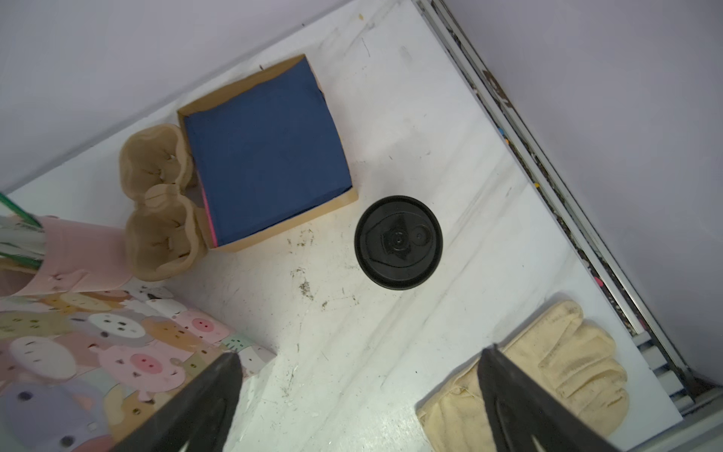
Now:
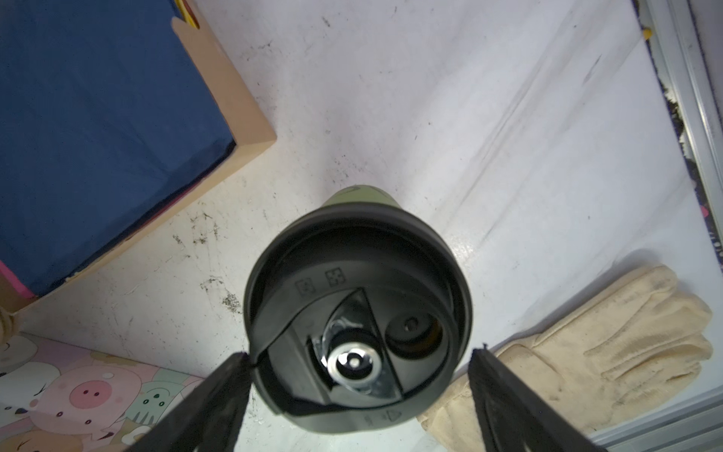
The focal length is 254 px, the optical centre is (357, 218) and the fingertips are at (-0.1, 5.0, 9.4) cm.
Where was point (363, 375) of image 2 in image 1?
[402, 245]
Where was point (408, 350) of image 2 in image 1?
[418, 244]
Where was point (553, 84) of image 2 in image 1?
[491, 195]
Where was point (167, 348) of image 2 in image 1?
[249, 316]
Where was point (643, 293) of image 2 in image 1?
[563, 315]
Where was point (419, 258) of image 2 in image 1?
[427, 216]
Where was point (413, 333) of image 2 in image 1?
[420, 239]
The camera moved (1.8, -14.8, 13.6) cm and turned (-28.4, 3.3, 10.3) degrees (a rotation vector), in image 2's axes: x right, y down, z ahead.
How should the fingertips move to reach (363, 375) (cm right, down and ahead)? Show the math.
In image 1: (402, 245)
Lens distortion: small
Without the rotation = (402, 245) rotated by (28.4, -3.3, -10.3) degrees = (382, 107)
Disparity in y = 107 - 375 = -268 px
Pixels from centre = 107 - 218 = -111 px
Depth = (focal length * move down - pixels from centre * move ahead) / disparity = (254 * (-14.8) - (-111) * 13.6) / (-268) = (-3759.2 - (-1509.6)) / (-268) = -2249.6 / (-268) = 8.4 cm
Right of the camera: about 0.2 cm
Down from the camera: about 4.9 cm
From the fingertips = (right, down, depth) - fingertips = (0.2, 4.9, 8.4) - (-0.1, 5.0, 9.4) = (0.3, -0.1, -1.0) cm
Between the fingers? yes
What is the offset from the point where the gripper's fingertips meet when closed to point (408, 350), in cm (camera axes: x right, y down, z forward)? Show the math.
In image 1: (418, 244)
Lens distortion: small
Without the rotation = (418, 244) rotated by (28.4, -3.3, -10.3) degrees = (399, 102)
Disparity in y = 102 - 350 = -248 px
Pixels from centre = 102 - 218 = -116 px
Depth = (focal length * move down - pixels from centre * move ahead) / disparity = (254 * (-14.8) - (-116) * 13.6) / (-248) = (-3759.2 - (-1577.6)) / (-248) = -2181.6 / (-248) = 8.8 cm
Right of the camera: about 1.8 cm
Down from the camera: about 4.3 cm
From the fingertips = (right, down, depth) - fingertips = (1.8, 4.3, 8.8) - (-0.1, 5.0, 9.4) = (1.9, -0.7, -0.6) cm
Between the fingers? yes
